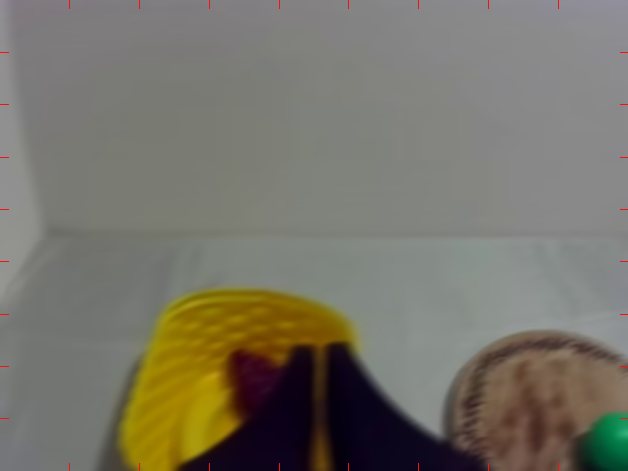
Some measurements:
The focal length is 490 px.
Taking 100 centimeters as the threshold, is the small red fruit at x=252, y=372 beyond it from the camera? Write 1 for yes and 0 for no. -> 0
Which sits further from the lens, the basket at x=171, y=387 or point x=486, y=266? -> Point x=486, y=266
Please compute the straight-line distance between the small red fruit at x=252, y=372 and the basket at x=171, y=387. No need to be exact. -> About 9 centimeters
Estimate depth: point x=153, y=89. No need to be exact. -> About 65 centimeters
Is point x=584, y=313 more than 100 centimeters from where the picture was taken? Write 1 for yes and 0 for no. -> 0
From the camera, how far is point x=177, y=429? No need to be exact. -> About 46 centimeters
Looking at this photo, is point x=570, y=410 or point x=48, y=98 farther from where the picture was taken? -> Point x=48, y=98
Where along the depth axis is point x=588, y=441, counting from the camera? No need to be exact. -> About 46 centimeters
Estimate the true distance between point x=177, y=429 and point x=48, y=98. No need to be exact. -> About 52 centimeters
